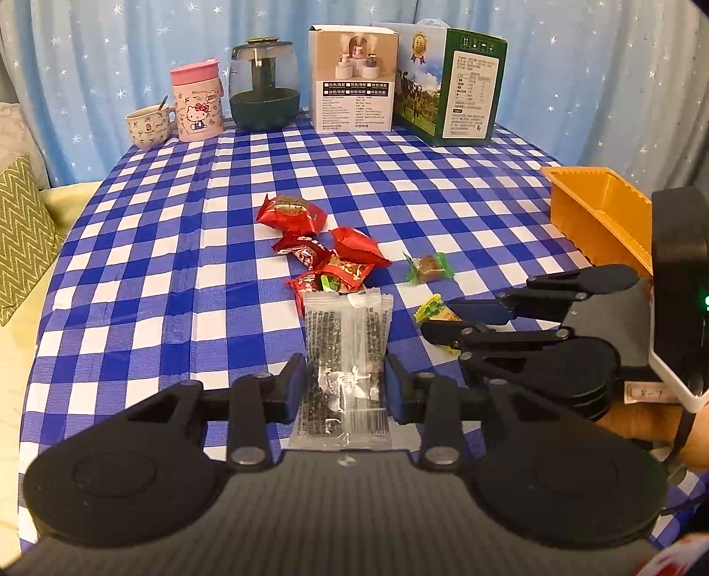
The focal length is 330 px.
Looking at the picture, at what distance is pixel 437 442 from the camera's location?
0.064 metres

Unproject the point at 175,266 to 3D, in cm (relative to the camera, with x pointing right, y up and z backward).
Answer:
(-15.6, 1.2, -27.7)

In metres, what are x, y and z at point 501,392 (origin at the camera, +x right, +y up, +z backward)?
(0.045, -0.032, -0.084)

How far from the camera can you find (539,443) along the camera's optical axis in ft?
0.185

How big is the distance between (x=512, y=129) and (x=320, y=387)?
948mm

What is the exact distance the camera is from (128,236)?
30.4 cm

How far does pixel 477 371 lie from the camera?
0.150 m

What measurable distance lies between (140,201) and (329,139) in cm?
30.0

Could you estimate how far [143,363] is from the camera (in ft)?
0.675

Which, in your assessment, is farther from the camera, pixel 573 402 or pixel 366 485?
pixel 573 402

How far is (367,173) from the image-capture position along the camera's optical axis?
1.329ft

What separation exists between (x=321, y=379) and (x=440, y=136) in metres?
0.467

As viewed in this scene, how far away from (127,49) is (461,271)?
0.958 meters

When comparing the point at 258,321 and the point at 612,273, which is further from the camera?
the point at 258,321

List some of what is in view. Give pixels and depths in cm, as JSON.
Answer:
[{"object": "bench", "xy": [177, 265], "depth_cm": 27.8}]

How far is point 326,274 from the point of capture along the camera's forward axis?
0.847 ft

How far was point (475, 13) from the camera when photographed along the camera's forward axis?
573mm

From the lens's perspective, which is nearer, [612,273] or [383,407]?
[383,407]
